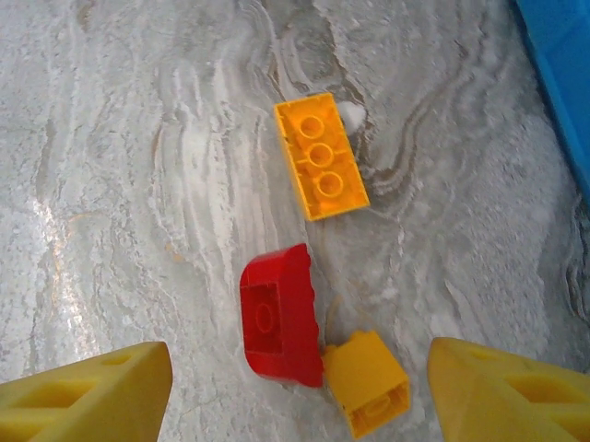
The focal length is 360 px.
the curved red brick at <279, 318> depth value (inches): 6
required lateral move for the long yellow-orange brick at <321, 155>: right
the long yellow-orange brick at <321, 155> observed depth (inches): 7
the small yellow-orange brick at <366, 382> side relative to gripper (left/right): right
